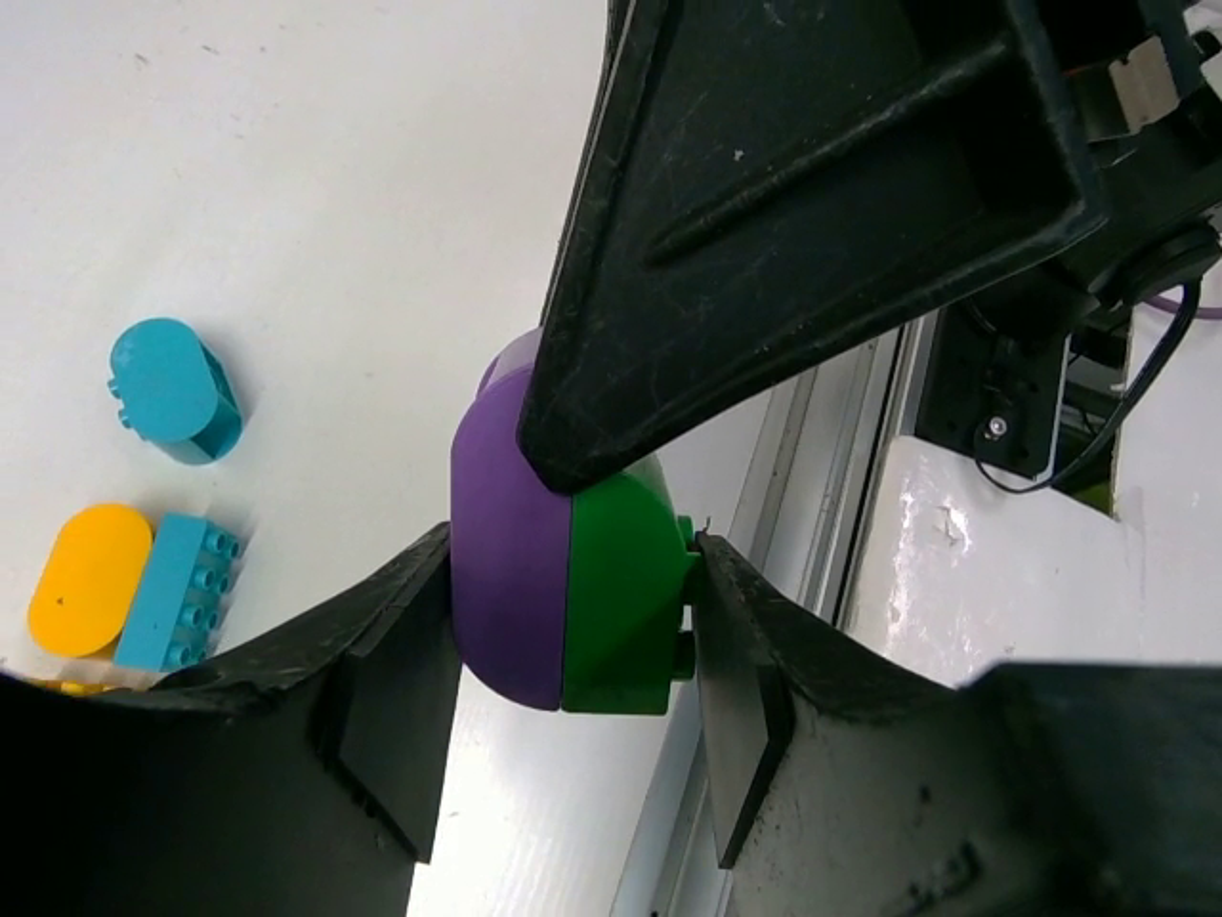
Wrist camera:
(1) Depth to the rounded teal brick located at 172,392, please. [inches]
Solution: 13.0 in
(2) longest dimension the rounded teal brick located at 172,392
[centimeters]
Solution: 6.9 cm
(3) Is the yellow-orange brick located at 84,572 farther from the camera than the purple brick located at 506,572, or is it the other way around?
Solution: The yellow-orange brick
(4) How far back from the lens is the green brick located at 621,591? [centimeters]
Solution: 12.3 cm
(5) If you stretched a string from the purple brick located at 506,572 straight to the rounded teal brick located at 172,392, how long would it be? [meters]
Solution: 0.277 m
